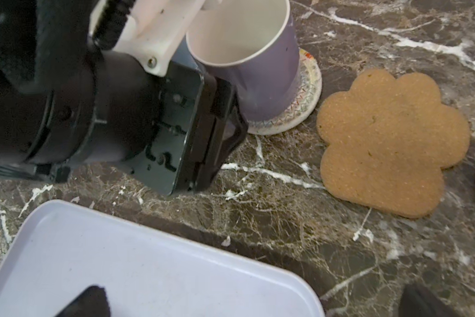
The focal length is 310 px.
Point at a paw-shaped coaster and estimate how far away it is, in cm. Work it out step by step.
Pixel: (393, 135)
Opposite edges: (371, 206), (409, 73)
Span in pixels = sqrt((409 - 371)^2 + (206 - 73)^2) = 138 px
True span ≈ 11.7 cm
Distance = focal length * true span / span in pixels = 310 * 11.7 / 138 = 26.3 cm
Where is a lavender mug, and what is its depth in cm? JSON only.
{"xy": [255, 10], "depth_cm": 27.8}
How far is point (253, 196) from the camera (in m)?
0.273
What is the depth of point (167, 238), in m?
0.267
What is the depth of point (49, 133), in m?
0.118
